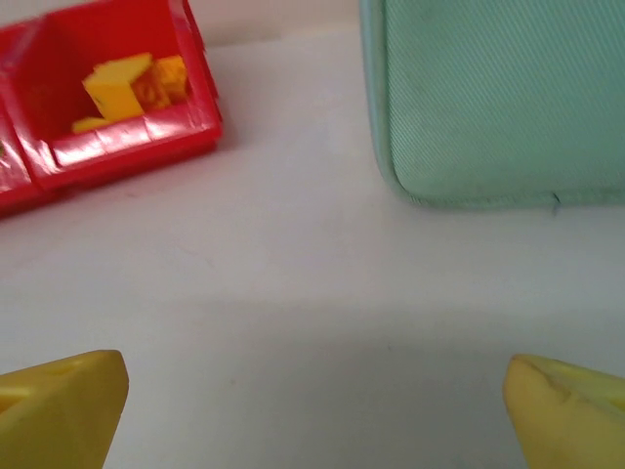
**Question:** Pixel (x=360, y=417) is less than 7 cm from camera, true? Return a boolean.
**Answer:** false

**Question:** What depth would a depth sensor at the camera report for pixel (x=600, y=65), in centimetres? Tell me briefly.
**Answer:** Roughly 13.8 cm from the viewpoint.

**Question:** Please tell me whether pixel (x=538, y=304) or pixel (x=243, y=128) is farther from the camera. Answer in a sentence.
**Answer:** Pixel (x=243, y=128) sits farther back.

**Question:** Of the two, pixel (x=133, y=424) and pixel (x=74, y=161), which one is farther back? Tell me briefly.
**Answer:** Pixel (x=74, y=161).

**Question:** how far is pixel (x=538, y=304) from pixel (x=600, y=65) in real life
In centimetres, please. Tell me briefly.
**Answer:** 9.6 cm or so.

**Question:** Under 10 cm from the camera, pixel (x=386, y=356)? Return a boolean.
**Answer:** false

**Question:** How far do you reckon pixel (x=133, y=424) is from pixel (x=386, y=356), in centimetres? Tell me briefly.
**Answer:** About 11.2 cm apart.

